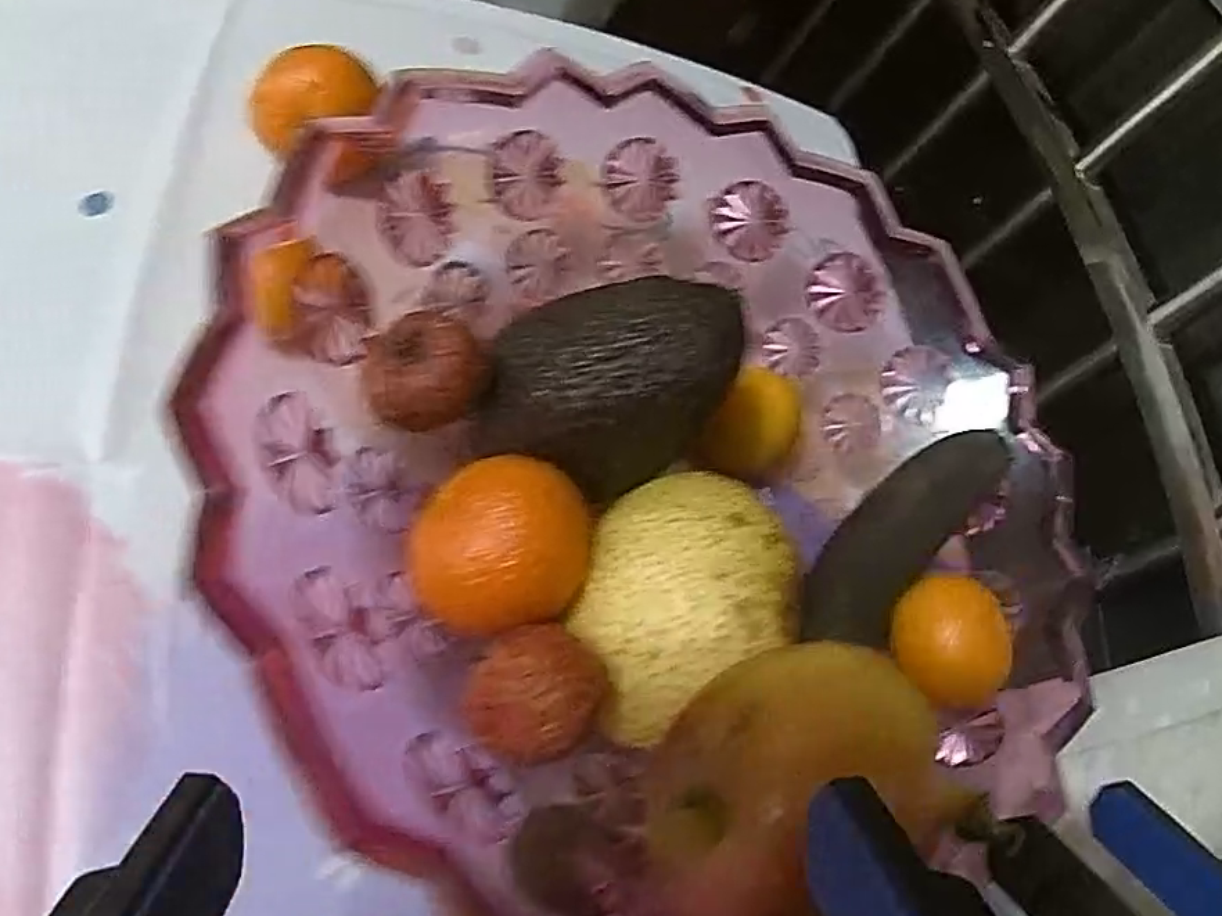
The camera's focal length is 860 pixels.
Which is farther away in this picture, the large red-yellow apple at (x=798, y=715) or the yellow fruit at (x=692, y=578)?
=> the yellow fruit
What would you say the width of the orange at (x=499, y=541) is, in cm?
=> approx. 4.4 centimetres
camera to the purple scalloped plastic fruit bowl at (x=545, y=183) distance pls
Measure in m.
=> approx. 0.252 metres
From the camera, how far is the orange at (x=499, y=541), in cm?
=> approx. 19.2 centimetres
